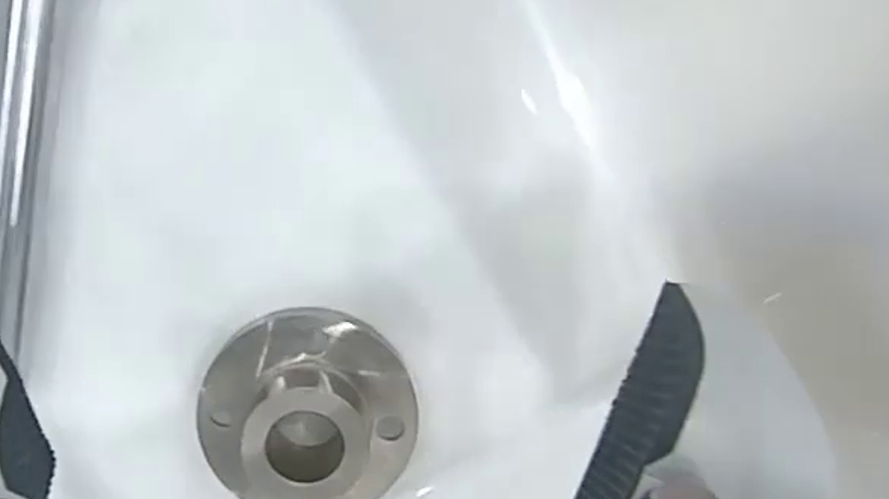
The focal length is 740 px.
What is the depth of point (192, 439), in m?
0.195
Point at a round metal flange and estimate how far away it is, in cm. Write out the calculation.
Location: (310, 427)
Edges: (232, 339), (383, 491)
Size in pixels = sqrt((383 - 232)^2 + (491 - 339)^2) = 214 px
Real size ≈ 5.6 cm
Depth = focal length * real size / size in pixels = 740 * 5.6 / 214 = 19.4 cm
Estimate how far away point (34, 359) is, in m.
0.190
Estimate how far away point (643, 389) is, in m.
0.096
